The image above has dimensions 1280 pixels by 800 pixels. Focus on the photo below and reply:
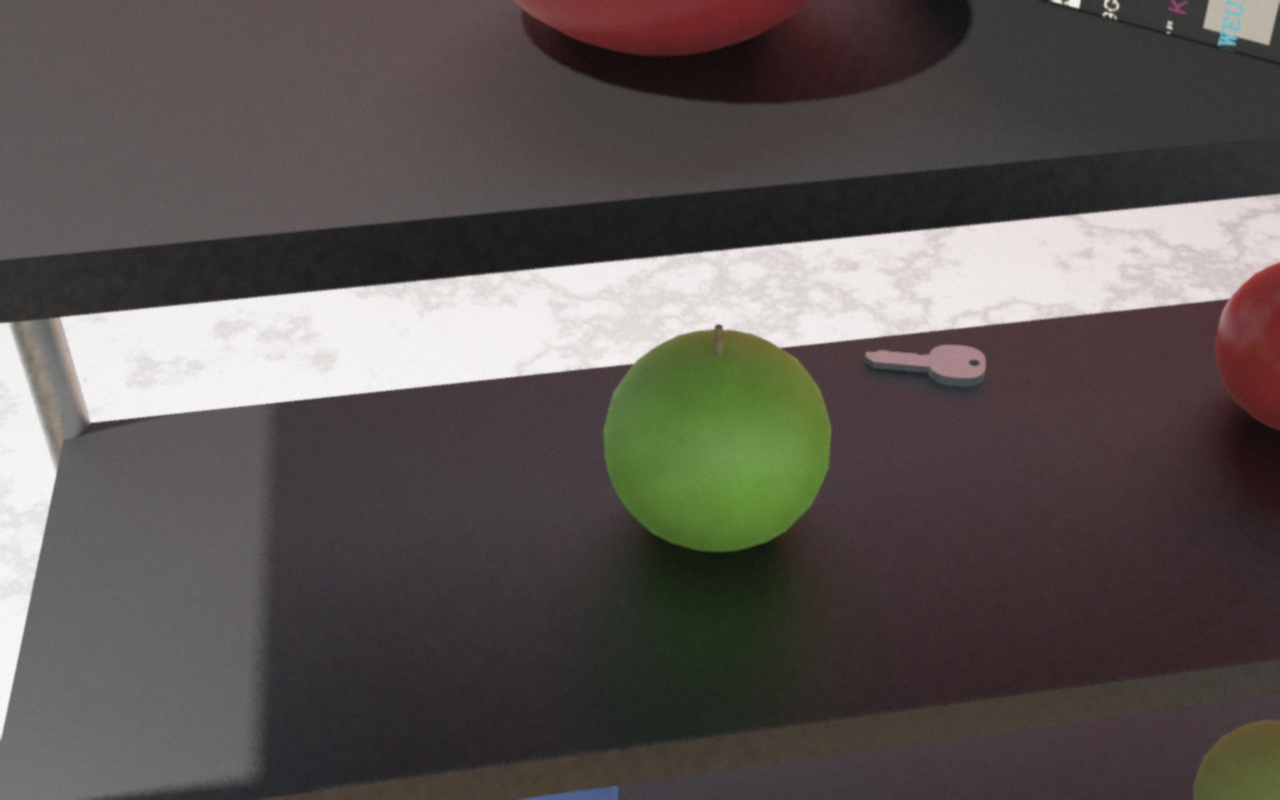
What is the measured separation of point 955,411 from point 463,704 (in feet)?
0.671

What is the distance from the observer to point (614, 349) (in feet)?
7.316

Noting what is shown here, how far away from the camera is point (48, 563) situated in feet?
1.616

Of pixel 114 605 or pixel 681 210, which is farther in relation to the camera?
pixel 114 605

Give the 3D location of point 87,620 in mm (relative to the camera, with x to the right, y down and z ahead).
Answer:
(-165, 66, 472)

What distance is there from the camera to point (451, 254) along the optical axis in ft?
1.077

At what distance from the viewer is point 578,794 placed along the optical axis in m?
0.529

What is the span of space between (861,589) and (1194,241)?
2.124m

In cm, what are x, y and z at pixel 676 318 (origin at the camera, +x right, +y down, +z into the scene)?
(5.3, -11.8, 228.8)

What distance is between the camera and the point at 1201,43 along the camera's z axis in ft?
1.251

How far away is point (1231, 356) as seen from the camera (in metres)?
0.518

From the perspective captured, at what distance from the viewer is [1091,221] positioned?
2481 mm

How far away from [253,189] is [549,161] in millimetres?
63

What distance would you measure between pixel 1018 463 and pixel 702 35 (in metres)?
0.221

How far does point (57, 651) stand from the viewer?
0.462 m

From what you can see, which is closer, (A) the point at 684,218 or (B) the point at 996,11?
(A) the point at 684,218

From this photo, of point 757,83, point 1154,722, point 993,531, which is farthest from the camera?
point 1154,722
